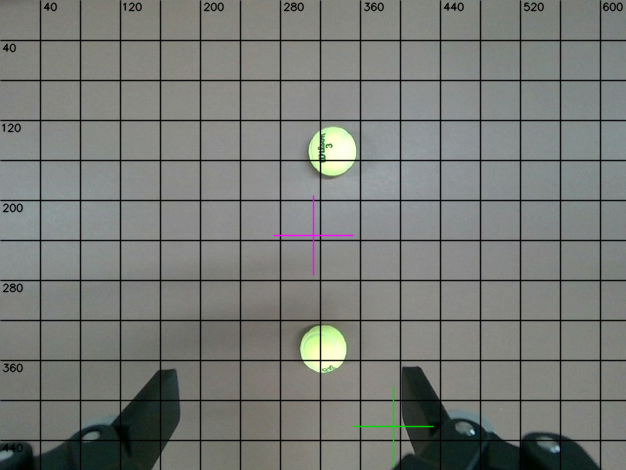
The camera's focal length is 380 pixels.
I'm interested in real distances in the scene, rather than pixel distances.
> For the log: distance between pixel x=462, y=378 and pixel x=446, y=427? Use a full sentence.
Between pixel x=462, y=378 and pixel x=446, y=427, the distance is 56.3 centimeters.
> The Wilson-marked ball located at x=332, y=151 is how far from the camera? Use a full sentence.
The distance between the lens and the Wilson-marked ball located at x=332, y=151 is 51.7 centimeters.
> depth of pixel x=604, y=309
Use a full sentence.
From the viewpoint of this photo, pixel x=604, y=309 is 59.7 centimeters away.
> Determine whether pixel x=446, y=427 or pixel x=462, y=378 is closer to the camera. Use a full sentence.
Between pixel x=446, y=427 and pixel x=462, y=378, the lens is nearest to pixel x=446, y=427.
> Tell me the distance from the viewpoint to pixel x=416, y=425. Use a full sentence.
The depth at pixel x=416, y=425 is 12.8 centimeters.
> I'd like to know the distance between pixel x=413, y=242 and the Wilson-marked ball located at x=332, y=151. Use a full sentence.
Measured point to point, pixel x=413, y=242 and the Wilson-marked ball located at x=332, y=151 are 19.3 centimeters apart.
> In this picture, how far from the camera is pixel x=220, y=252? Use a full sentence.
The picture puts pixel x=220, y=252 at a depth of 58.7 centimeters.
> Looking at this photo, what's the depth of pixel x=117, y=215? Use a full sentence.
Pixel x=117, y=215 sits 58.1 centimeters from the camera.
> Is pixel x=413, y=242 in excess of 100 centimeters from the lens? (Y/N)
N
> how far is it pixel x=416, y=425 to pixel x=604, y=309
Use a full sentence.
Going straight from pixel x=416, y=425 to pixel x=604, y=309 covers 63.7 centimeters.
